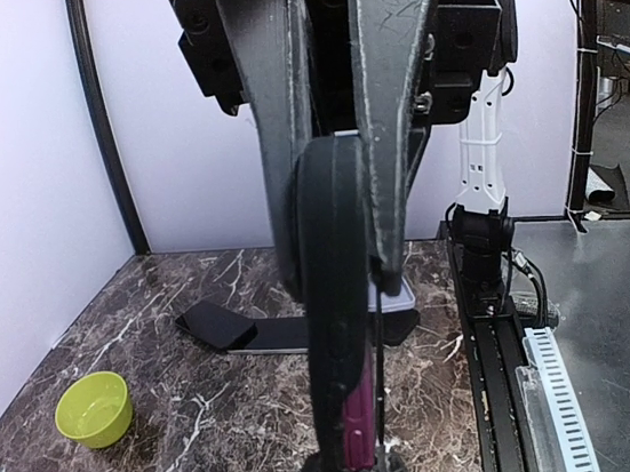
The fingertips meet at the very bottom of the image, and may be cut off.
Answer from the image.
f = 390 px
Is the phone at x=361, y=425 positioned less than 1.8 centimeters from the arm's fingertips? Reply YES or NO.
NO
